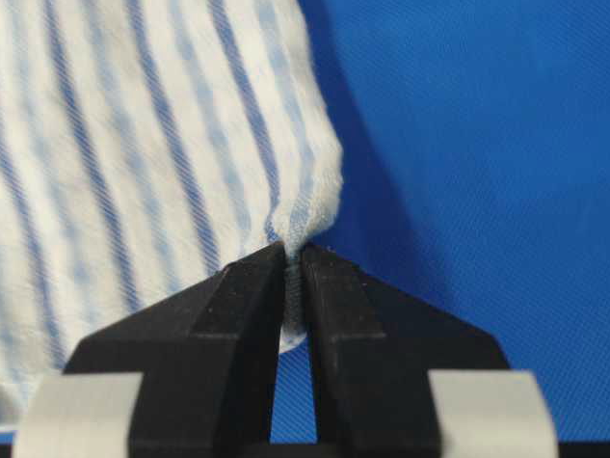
camera to pixel <80, 108> distance pls
Answer in millimetres. Answer in JSON.
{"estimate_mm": 196}
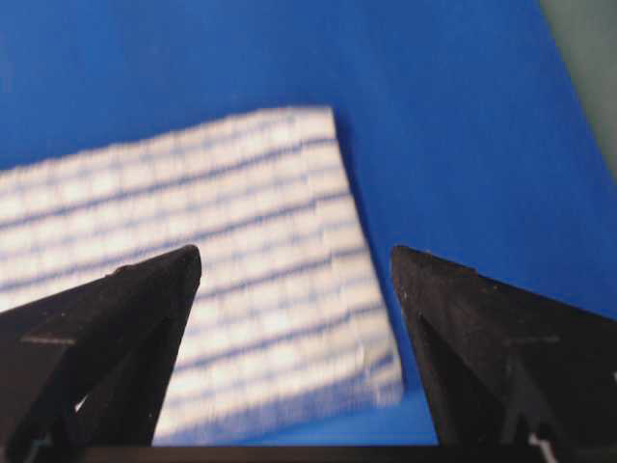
camera to pixel <286, 243> distance pls
Answer in millimetres. Answer in JSON.
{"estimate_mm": 273}
